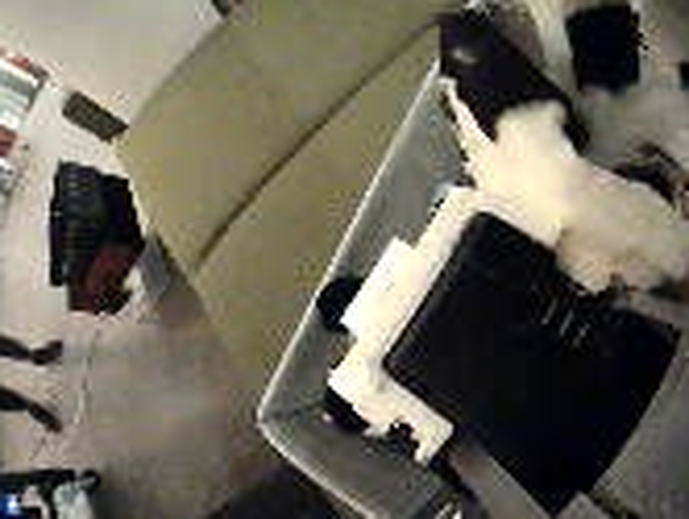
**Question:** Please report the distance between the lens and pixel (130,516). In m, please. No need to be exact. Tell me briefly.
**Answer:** About 0.79 meters from the camera.

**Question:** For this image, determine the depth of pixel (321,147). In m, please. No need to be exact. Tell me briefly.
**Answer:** Its depth is about 0.43 meters.

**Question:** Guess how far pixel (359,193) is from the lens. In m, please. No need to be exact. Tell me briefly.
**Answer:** Estimated at 0.39 meters.

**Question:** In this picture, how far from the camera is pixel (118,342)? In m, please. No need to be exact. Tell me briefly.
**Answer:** About 1.08 meters from the camera.

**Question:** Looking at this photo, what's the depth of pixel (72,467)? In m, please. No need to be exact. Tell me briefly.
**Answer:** Roughly 0.97 meters.

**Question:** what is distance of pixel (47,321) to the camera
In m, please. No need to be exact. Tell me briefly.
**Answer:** It's roughly 1.41 meters from the lens.

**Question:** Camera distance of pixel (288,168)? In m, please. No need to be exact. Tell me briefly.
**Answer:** It's 0.44 meters away.

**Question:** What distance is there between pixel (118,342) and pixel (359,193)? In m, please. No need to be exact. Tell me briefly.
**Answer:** Roughly 1.28 meters in a straight line.

